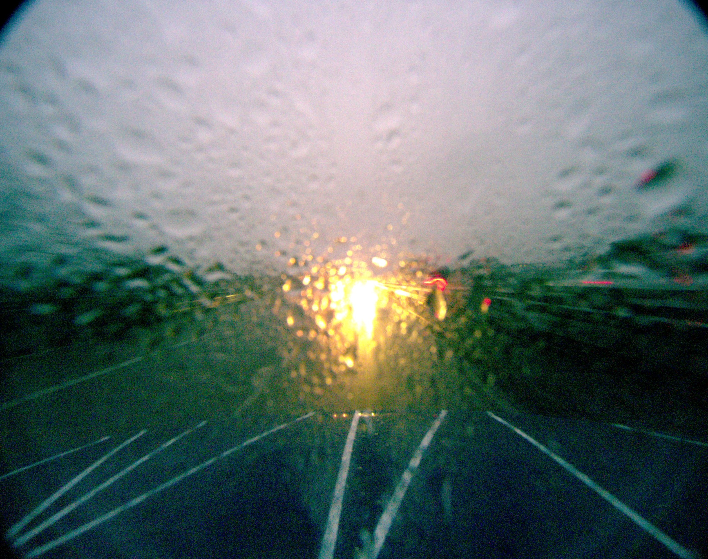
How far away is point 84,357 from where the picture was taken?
21.2ft

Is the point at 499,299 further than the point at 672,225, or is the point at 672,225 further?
the point at 672,225

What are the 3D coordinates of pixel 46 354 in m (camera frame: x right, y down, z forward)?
(-8.15, 1.98, 6.92)

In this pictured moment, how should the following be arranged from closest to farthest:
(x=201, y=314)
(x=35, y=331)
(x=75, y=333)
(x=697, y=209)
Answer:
(x=35, y=331), (x=75, y=333), (x=201, y=314), (x=697, y=209)

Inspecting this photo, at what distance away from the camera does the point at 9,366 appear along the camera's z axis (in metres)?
5.95

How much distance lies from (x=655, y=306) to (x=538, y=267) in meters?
85.6

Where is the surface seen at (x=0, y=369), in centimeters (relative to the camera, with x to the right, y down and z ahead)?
(-772, 196, 571)

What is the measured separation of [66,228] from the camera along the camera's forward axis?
16.9 meters

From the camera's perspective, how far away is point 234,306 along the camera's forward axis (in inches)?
752

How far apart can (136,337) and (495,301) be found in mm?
11970

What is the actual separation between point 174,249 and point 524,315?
2410 cm

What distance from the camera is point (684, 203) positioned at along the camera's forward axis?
27.0m

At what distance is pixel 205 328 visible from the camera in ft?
32.9

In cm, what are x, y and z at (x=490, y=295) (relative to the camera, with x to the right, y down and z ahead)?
(501, 58, 930)

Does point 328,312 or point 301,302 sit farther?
point 301,302

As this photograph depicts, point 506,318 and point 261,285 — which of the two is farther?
point 261,285

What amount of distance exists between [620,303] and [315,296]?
25.0 meters

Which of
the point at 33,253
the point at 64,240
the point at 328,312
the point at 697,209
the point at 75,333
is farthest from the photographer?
the point at 697,209

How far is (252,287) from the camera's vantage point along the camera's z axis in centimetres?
3865

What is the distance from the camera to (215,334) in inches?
341

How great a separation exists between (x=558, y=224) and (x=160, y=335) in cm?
1109

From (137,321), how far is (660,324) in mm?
14684

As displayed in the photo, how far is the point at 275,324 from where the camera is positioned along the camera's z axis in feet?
33.8
